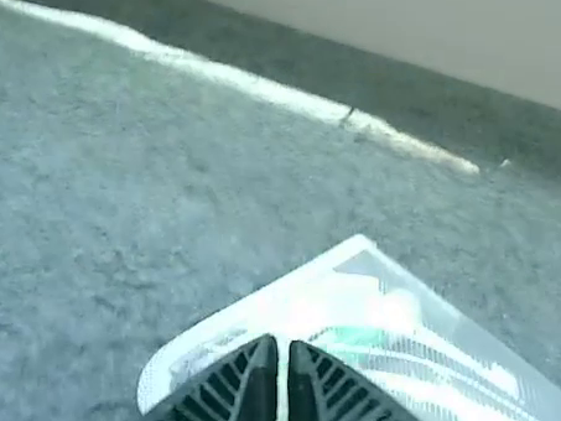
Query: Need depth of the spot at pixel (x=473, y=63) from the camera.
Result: 0.432m.
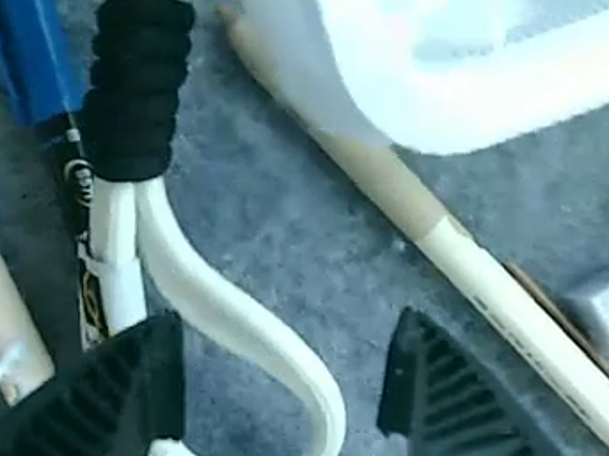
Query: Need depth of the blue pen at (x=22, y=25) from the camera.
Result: 0.165m.
